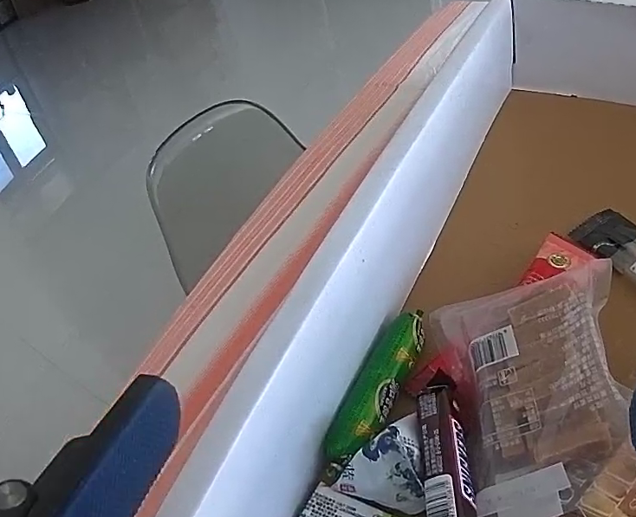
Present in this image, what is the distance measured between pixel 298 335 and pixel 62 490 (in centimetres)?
15.1

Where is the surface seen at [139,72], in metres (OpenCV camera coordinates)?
(-0.829, -0.818, 2.224)

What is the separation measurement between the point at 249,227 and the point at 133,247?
1105 mm

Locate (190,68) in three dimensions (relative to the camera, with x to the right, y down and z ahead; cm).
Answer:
(-55.3, -77.5, 209.1)

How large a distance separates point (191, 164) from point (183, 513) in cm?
63.1

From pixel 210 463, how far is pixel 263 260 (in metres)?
0.211

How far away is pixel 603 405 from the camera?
202 millimetres

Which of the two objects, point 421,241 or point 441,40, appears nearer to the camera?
point 421,241

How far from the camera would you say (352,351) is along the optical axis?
0.272 meters

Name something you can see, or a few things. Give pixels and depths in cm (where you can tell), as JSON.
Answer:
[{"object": "green packet", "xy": [378, 384], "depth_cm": 27.2}, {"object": "white cardboard box", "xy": [395, 185], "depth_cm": 27.3}, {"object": "grey chair", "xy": [213, 168], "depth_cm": 76.3}, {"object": "clear biscuit bag", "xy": [538, 367]}]

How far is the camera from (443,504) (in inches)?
8.14

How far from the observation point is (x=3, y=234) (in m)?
1.649

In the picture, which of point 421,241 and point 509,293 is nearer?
point 509,293

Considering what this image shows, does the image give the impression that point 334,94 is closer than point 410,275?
No

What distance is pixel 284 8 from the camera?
2.289m

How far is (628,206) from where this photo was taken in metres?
0.331

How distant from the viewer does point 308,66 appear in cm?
182.7

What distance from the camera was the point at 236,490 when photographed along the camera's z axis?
197 millimetres
